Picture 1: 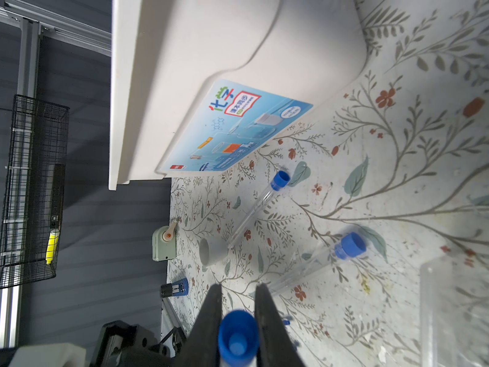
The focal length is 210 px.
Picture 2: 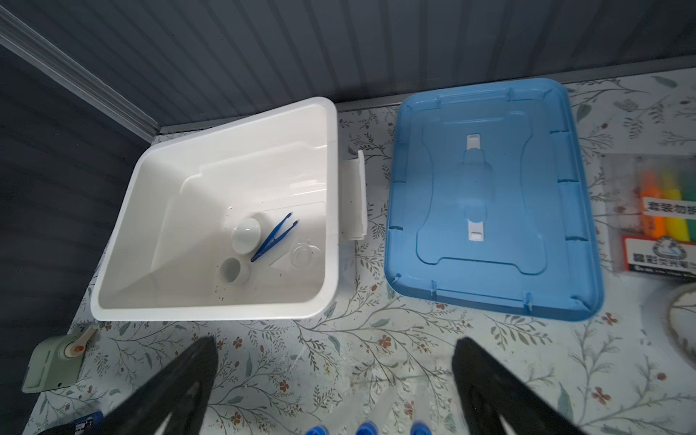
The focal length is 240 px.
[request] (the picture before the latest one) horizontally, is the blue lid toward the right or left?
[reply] right
